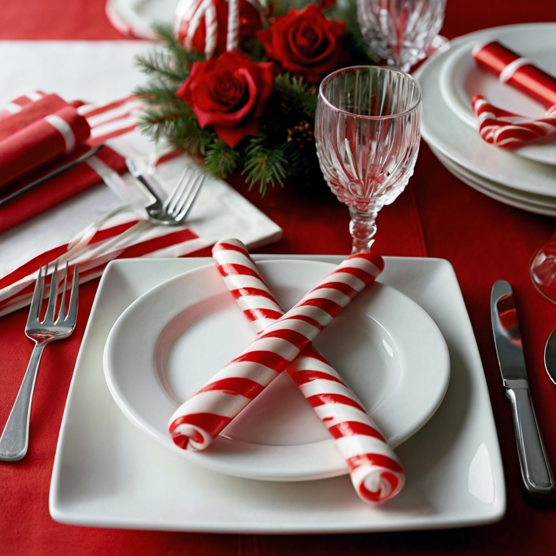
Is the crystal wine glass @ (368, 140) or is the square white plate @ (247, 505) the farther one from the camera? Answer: crystal wine glass
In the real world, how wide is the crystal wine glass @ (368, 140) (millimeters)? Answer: 77
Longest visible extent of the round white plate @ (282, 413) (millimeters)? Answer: 225
